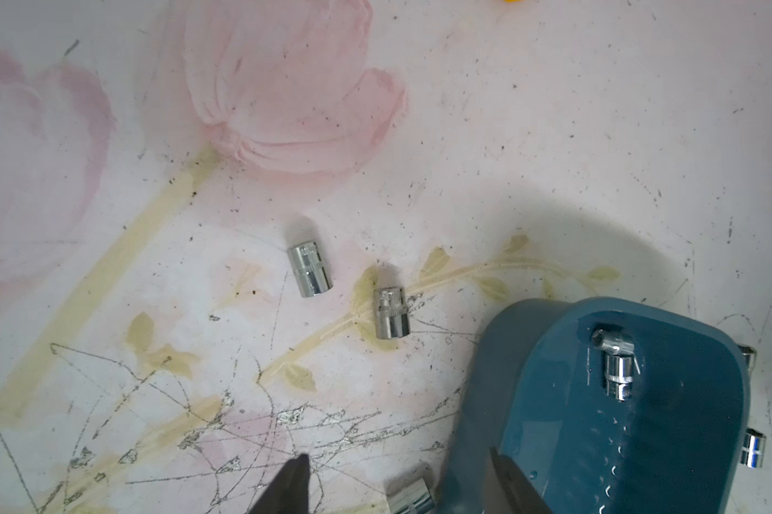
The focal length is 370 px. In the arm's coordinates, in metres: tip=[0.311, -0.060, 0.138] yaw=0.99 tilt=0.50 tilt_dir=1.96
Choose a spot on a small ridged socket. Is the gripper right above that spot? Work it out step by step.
Small ridged socket: pixel (305, 258)
Going straight down, the gripper lands at: (335, 352)
Gap right in the image ≈ -0.016 m
Gap up in the image ≈ 0.052 m
Image right, in the arm's axes = (cos(yaw), sin(yaw)) = (cos(0.99), sin(0.99)) = (0.549, 0.836)
Image up, in the arm's axes = (-sin(yaw), cos(yaw)) = (-0.836, 0.549)
Move = gap right × image right + gap up × image up = -0.016 × (0.549, 0.836) + 0.052 × (-0.836, 0.549) = (-0.052, 0.015) m
New position = tip + move = (0.311, -0.060) + (-0.052, 0.015) = (0.259, -0.045) m
Distance to move = √((-0.052)² + 0.015²) = 0.054 m
Lined up (within 0.02 m)? 0.054 ≥ 0.02, so no
